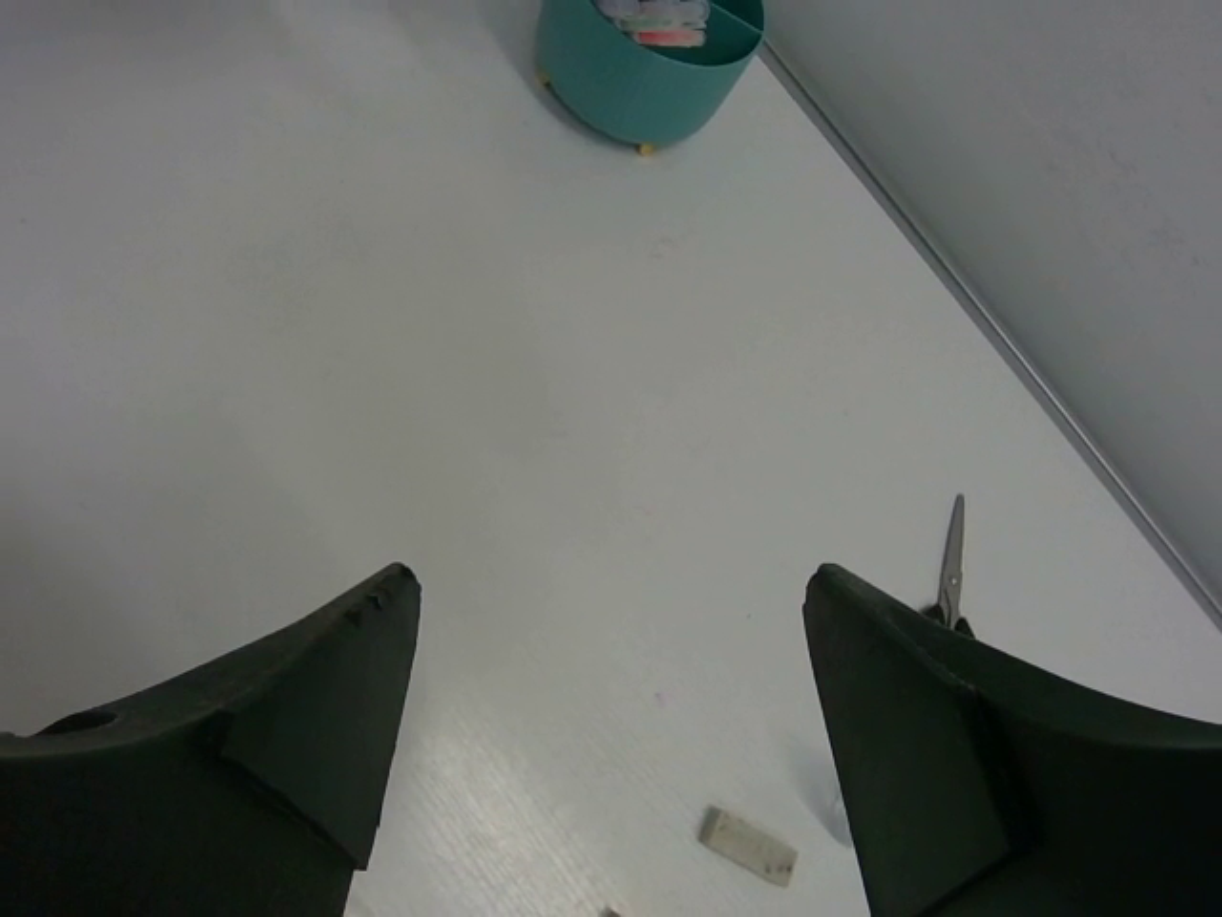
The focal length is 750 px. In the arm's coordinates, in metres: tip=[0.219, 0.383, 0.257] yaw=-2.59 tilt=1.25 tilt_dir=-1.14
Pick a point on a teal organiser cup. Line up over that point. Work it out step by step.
Teal organiser cup: pixel (646, 96)
Where the gripper would land: (427, 696)
Offset right in the image ≈ 0.099 m
Offset up in the image ≈ 0.376 m
Image right, in the arm's axes = (cos(yaw), sin(yaw)) = (cos(-2.59), sin(-2.59)) = (-0.852, -0.524)
Image up, in the arm's axes = (-sin(yaw), cos(yaw)) = (0.524, -0.852)
Move = offset right · image right + offset up · image up = 0.099 · (-0.852, -0.524) + 0.376 · (0.524, -0.852) = (0.113, -0.372) m
Target = tip + move = (0.219, 0.383) + (0.113, -0.372) = (0.332, 0.011) m
Distance to move = √(0.113² + (-0.372)²) = 0.389 m
Lined up to begin with (within 0.02 m)? 0.389 ≥ 0.02, so no
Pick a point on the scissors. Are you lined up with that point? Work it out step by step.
Scissors: pixel (948, 600)
Where the gripper would land: (427, 696)
Offset right in the image ≈ 0.349 m
Offset up in the image ≈ 0.072 m
Image right, in the arm's axes = (cos(yaw), sin(yaw)) = (cos(-2.59), sin(-2.59)) = (-0.852, -0.524)
Image up, in the arm's axes = (-sin(yaw), cos(yaw)) = (0.524, -0.852)
Move = offset right · image right + offset up · image up = 0.349 · (-0.852, -0.524) + 0.072 · (0.524, -0.852) = (-0.260, -0.244) m
Target = tip + move = (0.219, 0.383) + (-0.260, -0.244) = (-0.041, 0.139) m
Distance to move = √((-0.260)² + (-0.244)²) = 0.357 m
Lined up (within 0.02 m)? 0.357 ≥ 0.02, so no
